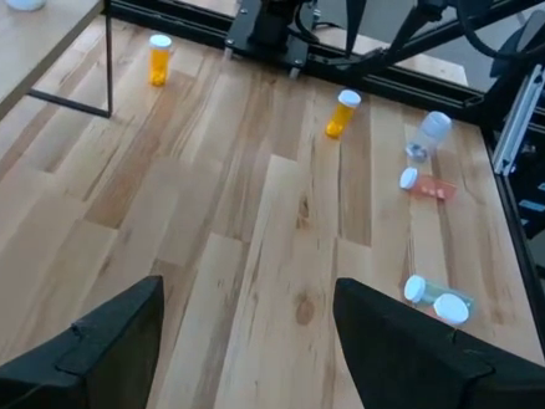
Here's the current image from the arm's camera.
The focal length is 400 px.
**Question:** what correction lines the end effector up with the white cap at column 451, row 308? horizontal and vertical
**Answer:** 0.188 m right, 0.129 m down

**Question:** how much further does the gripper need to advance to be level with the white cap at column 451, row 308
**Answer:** 0.205 m

